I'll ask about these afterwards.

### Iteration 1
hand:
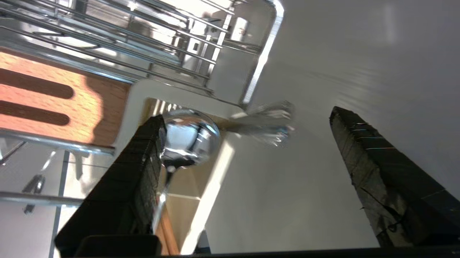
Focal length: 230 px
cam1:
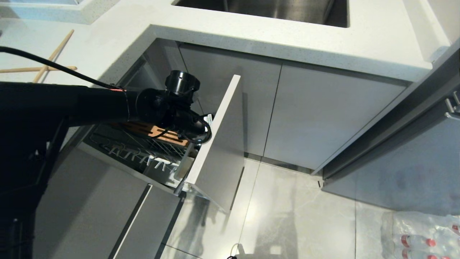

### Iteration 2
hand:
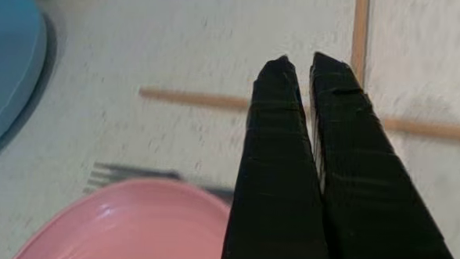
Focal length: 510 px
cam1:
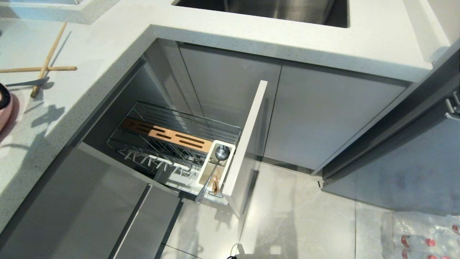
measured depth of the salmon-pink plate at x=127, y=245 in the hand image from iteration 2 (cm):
31.7
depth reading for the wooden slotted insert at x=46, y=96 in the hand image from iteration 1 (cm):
13.3
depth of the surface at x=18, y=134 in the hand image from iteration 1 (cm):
13.5
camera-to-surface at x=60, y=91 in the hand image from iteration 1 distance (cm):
13.4
